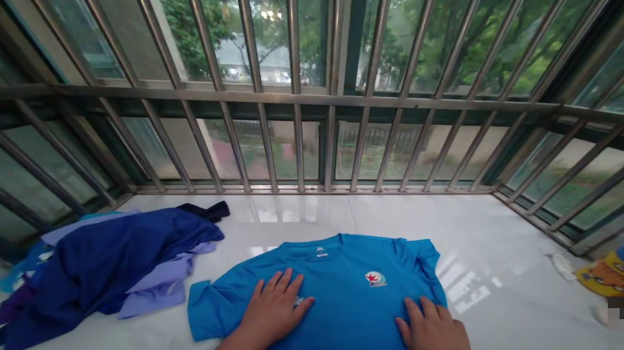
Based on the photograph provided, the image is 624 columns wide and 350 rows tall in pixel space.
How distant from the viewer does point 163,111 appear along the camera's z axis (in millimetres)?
768

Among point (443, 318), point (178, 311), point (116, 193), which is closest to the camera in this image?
point (443, 318)

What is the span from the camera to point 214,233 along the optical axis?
646 millimetres

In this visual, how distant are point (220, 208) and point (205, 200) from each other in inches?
3.89

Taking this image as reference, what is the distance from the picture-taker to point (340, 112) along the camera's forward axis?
0.778m

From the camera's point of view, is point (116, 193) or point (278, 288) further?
point (116, 193)

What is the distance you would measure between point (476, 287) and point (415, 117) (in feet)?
3.693

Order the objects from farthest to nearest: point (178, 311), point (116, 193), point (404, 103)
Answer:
point (116, 193) → point (404, 103) → point (178, 311)

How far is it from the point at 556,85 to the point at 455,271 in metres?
1.144

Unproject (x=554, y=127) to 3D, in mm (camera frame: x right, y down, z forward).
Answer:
(782, -203, 696)

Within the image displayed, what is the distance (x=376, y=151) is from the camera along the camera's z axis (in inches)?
226.88

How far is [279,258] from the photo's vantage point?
568mm

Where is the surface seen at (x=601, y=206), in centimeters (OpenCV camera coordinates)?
(90.4, 12.3, 61.0)

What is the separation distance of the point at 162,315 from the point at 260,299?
19.7 centimetres

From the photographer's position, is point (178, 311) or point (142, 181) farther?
point (142, 181)

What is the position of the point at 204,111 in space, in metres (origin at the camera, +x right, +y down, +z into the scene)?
(-0.327, -0.254, 0.801)

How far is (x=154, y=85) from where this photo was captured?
0.715 meters

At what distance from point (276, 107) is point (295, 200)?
1.452ft

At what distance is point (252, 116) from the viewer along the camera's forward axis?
2.418 feet

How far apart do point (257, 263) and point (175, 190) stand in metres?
0.544

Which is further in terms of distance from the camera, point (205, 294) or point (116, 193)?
point (116, 193)

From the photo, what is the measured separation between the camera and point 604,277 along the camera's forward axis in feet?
1.386

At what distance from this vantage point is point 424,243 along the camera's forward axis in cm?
60.0
